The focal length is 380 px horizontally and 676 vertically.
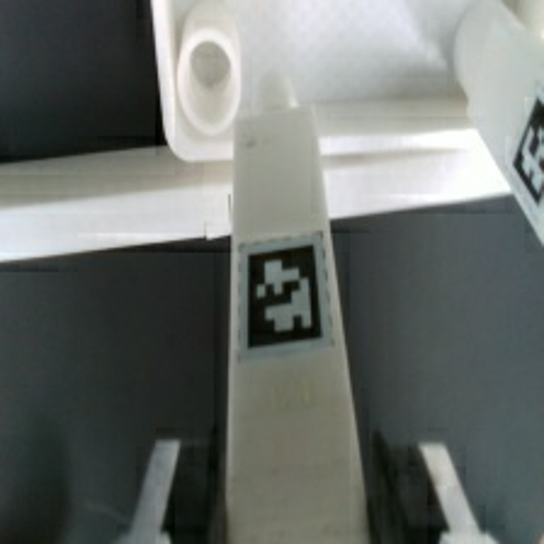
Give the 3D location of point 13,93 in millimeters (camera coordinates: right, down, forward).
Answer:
(-152, -57, 223)

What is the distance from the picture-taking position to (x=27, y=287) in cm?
27.1

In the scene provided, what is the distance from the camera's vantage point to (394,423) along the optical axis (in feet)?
1.19

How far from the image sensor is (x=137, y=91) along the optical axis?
22.9 centimetres

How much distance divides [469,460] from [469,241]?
0.548 feet

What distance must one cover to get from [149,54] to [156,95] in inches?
0.56

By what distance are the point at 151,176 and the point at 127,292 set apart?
7.6cm

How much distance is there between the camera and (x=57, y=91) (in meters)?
0.23

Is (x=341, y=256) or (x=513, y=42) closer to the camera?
(x=513, y=42)

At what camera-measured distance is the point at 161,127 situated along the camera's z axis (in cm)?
23.8

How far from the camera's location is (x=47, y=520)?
36.6cm

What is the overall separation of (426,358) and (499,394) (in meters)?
0.09

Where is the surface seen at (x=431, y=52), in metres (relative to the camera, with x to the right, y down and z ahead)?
(0.095, -0.074, 0.236)

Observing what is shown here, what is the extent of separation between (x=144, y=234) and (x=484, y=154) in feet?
0.68

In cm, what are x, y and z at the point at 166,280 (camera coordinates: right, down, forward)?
(-8.0, 0.5, 28.0)

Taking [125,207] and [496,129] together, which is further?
[125,207]

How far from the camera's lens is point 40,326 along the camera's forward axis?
28.4 centimetres

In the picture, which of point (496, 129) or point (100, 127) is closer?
point (496, 129)

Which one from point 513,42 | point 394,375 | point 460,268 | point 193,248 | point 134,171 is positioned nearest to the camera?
point 513,42

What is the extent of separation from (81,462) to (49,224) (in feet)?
0.55

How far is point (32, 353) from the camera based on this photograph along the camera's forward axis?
292mm

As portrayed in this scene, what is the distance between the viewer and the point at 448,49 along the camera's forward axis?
9.32 inches

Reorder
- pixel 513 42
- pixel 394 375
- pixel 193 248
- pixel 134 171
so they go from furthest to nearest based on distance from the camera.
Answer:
1. pixel 394 375
2. pixel 193 248
3. pixel 134 171
4. pixel 513 42
